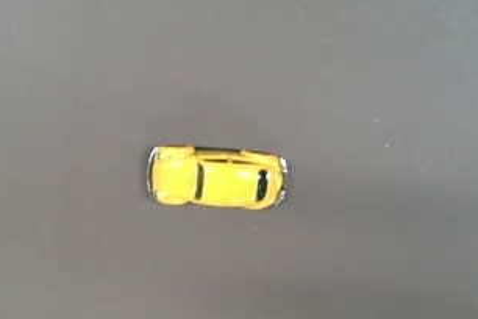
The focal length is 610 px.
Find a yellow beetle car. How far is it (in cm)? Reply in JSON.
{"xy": [213, 177], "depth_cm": 46.8}
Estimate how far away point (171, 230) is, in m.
0.516
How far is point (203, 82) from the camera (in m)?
0.484
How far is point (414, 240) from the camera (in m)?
0.521
